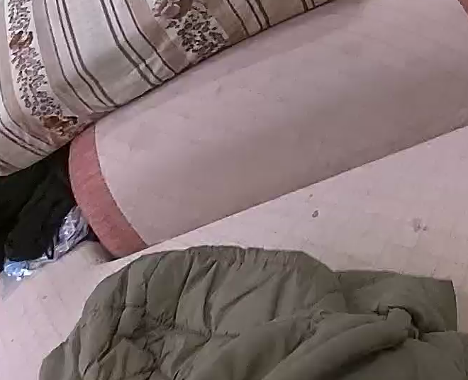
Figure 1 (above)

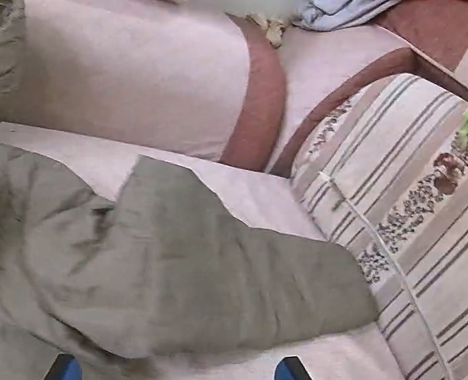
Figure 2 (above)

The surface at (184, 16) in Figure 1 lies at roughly 614 mm from the camera.
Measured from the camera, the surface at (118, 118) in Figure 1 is 721 mm away.
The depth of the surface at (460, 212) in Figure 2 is 417 mm.
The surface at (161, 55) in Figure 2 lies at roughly 543 mm from the camera.
